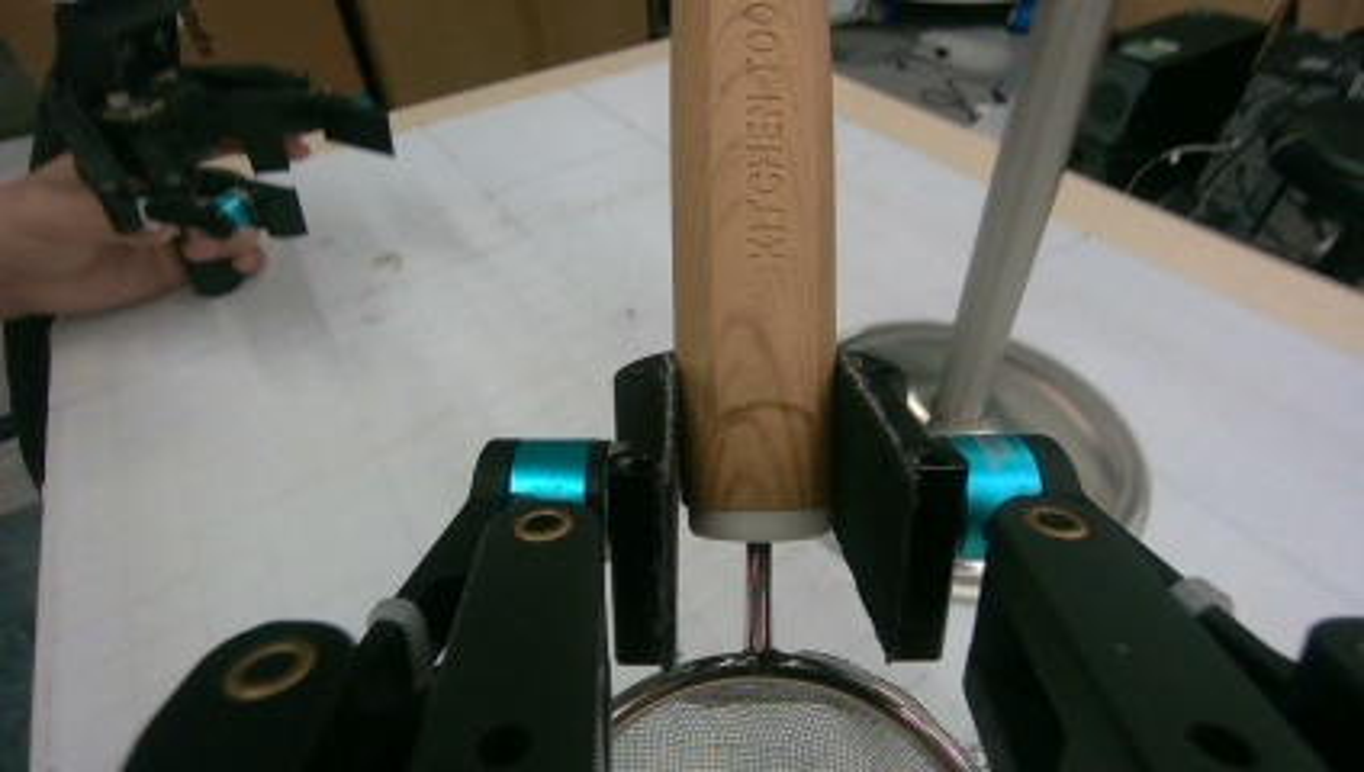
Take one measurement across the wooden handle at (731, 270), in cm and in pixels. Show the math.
Actual size ≈ 2.2 cm
Endpoints: (673, 270), (831, 270)
Size in the image = 831 - 673 = 158 px
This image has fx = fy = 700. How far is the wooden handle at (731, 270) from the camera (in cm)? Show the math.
Distance = focal length * actual size / size in the image = 700 * 2.2 / 158 = 9.7 cm
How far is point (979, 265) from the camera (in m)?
0.231
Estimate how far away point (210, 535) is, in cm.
27.0
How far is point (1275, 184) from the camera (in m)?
1.384
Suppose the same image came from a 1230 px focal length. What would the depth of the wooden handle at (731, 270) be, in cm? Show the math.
Distance = focal length * actual size / size in the image = 1230 * 2.2 / 158 = 17.1 cm
